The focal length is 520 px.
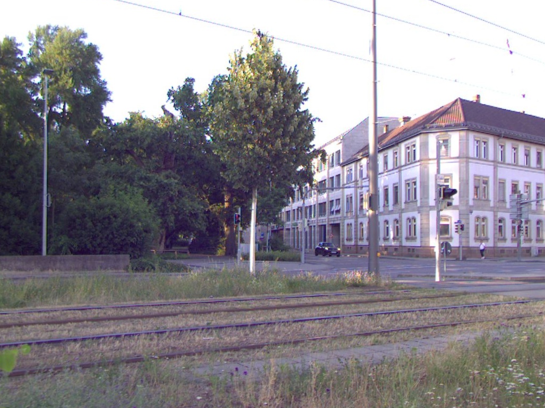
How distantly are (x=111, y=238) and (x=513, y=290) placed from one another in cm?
1852

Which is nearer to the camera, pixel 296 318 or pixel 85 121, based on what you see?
pixel 296 318

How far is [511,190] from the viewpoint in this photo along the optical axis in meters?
50.6

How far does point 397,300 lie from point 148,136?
3202 centimetres

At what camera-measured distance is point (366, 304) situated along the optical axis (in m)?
10.8

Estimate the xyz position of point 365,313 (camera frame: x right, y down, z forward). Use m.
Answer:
(1.59, 1.86, 9.30)

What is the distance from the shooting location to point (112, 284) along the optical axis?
1263 centimetres

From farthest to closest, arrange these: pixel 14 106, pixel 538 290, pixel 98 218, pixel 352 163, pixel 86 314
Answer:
pixel 352 163 → pixel 14 106 → pixel 98 218 → pixel 538 290 → pixel 86 314

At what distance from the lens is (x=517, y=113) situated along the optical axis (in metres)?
64.5

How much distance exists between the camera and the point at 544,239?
202 ft

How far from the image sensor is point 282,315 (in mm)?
9099

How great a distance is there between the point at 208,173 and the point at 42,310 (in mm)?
45458

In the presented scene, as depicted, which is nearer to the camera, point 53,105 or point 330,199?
point 53,105

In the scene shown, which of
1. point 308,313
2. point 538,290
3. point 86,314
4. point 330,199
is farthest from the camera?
point 330,199

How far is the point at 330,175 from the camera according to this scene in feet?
263

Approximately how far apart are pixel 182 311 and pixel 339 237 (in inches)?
2686

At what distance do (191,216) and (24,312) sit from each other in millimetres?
32618

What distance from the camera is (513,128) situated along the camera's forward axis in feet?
193

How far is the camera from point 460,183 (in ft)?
171

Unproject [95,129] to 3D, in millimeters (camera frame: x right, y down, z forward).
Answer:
(-14748, -5941, 42306)

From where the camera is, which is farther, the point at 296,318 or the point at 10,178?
the point at 10,178

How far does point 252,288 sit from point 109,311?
4.84 m

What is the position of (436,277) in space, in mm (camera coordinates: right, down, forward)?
(5263, 2323, 17514)
